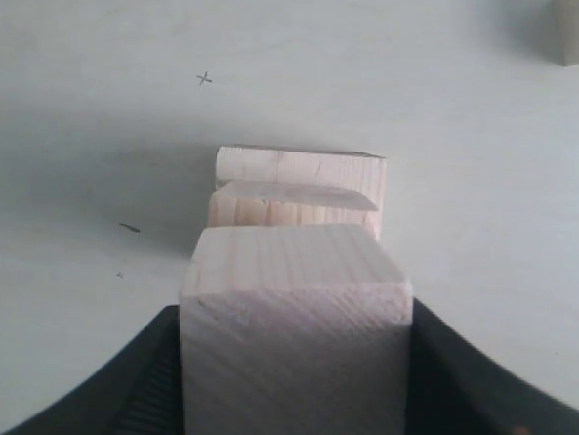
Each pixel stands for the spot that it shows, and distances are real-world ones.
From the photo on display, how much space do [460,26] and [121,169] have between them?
22.4 cm

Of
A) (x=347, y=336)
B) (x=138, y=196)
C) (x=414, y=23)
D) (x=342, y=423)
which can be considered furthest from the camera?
(x=138, y=196)

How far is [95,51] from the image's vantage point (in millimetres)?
294

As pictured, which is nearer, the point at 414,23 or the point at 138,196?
the point at 414,23

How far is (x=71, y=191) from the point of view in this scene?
308mm

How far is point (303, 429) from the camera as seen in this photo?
0.103 m

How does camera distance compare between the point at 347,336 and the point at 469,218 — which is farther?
the point at 469,218

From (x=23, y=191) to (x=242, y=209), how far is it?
0.209 meters

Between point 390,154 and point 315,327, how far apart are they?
0.702 feet

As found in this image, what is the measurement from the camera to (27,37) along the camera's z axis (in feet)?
0.964

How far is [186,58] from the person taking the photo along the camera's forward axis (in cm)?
29.3

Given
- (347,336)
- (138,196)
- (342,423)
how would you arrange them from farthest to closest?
1. (138,196)
2. (347,336)
3. (342,423)

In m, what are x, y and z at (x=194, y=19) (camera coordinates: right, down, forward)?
(-0.057, -0.120, 0.289)

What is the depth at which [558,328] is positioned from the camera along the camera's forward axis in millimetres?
312

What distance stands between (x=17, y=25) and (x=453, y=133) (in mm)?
276

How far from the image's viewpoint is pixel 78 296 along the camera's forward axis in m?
0.319

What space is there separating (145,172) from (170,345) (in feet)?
0.723

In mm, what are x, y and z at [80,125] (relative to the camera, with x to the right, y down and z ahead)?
(-131, -58, 301)

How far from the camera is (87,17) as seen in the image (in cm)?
29.1

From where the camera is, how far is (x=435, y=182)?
0.300 meters

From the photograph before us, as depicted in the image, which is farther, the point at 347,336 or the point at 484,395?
the point at 347,336

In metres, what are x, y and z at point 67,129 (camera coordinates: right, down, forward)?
(-0.140, -0.055, 0.302)

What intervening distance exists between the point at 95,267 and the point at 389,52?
230 millimetres
